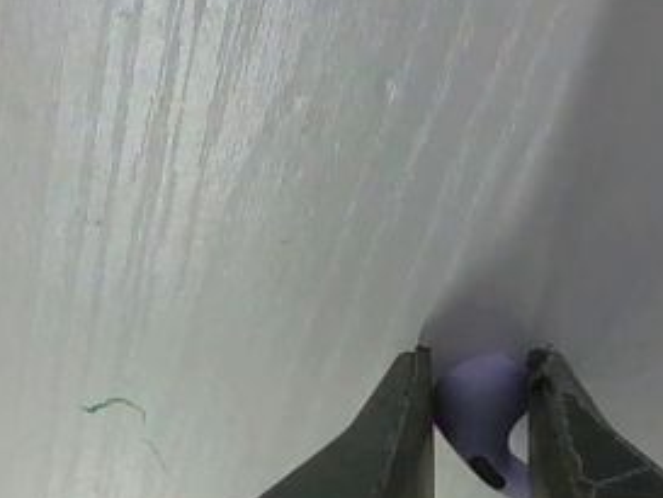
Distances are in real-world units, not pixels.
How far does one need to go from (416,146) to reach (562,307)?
0.034 metres

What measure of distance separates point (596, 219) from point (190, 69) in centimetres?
6.2

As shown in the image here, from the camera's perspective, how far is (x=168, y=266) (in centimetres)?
15.6

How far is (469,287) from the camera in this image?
0.476ft

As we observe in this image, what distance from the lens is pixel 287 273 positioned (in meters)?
0.151

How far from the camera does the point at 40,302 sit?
0.164m

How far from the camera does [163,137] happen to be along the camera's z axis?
0.479 feet

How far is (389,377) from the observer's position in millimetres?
131

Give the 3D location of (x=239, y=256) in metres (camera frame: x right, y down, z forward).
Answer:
(-0.014, 0.001, 0.152)

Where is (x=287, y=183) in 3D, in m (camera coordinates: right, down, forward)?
(-0.006, -0.010, 0.145)

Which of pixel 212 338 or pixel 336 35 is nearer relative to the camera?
pixel 336 35

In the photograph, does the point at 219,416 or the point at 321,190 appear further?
the point at 219,416

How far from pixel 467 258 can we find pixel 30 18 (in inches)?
2.80

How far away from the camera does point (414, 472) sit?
0.312ft

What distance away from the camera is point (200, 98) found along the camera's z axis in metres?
0.142

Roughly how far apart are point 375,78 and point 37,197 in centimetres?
5.7

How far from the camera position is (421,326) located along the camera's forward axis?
150 millimetres

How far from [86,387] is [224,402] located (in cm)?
2.4

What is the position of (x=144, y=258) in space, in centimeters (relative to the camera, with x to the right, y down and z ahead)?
(-2.9, 0.2, 15.6)

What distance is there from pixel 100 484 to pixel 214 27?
0.087 meters

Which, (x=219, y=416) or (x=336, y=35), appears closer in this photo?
(x=336, y=35)
